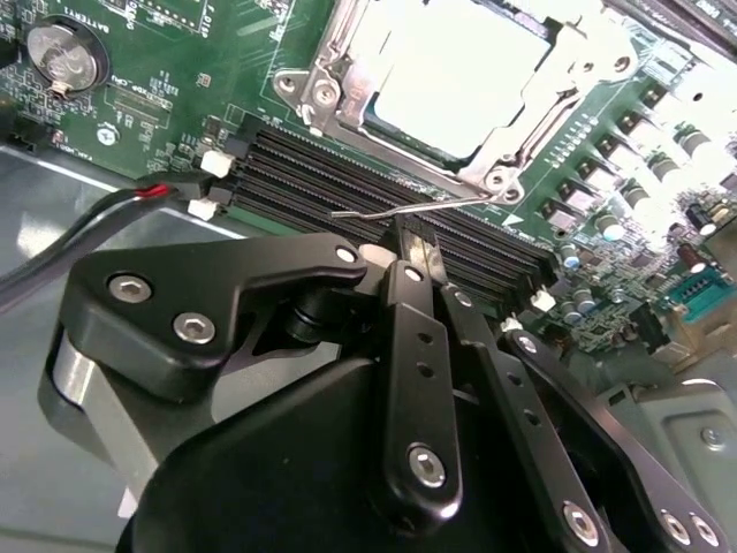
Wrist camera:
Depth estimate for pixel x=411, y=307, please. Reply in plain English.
Looking through the camera, pixel x=411, y=307 is about 0.11 m away.

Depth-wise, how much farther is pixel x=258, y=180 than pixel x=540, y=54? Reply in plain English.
The depth gap between pixel x=540, y=54 and the farther pixel x=258, y=180 is 0.03 m.

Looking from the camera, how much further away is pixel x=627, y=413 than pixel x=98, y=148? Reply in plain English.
Measured from the camera, pixel x=627, y=413 sits behind pixel x=98, y=148 by 0.03 m.

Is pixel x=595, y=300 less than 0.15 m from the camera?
nope

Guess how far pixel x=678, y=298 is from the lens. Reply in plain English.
Pixel x=678, y=298 appears at a camera distance of 0.21 m.

